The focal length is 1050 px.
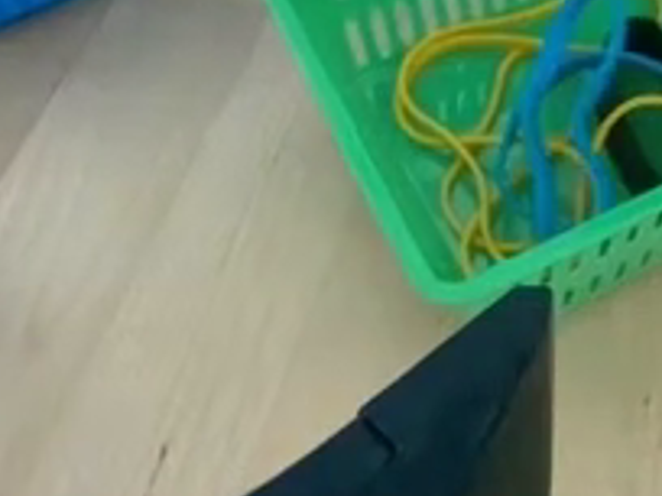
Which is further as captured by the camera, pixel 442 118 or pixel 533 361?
pixel 442 118

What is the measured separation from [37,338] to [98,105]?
69 millimetres

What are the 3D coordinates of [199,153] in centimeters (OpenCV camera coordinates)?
(-3.3, -2.5, 29.2)

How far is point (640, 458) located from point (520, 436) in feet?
0.530

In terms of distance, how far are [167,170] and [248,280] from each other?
0.042m

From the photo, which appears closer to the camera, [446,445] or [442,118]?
[446,445]

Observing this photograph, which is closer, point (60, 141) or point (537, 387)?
point (537, 387)

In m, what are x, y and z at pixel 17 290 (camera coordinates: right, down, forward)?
(-0.073, 0.009, 0.280)

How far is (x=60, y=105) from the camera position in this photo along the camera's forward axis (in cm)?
30.8

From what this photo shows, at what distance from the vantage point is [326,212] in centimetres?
27.6

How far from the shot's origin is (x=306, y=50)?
0.759 ft

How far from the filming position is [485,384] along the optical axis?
0.081m

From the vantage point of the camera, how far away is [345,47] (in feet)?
0.918

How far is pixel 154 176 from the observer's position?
11.43 inches

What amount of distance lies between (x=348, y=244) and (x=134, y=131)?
70 mm

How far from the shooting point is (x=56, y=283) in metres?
0.279

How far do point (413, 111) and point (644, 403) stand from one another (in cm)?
9.8

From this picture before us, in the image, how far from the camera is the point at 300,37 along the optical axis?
0.764ft

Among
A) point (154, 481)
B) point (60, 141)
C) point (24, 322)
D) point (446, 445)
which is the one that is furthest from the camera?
point (60, 141)

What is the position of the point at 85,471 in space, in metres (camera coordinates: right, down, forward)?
(-0.051, 0.048, 0.253)

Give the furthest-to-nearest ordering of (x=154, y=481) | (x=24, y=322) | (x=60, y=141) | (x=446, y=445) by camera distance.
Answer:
(x=60, y=141), (x=24, y=322), (x=154, y=481), (x=446, y=445)

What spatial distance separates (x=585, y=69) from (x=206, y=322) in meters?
0.115

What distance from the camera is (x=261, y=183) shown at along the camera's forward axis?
28.3 cm
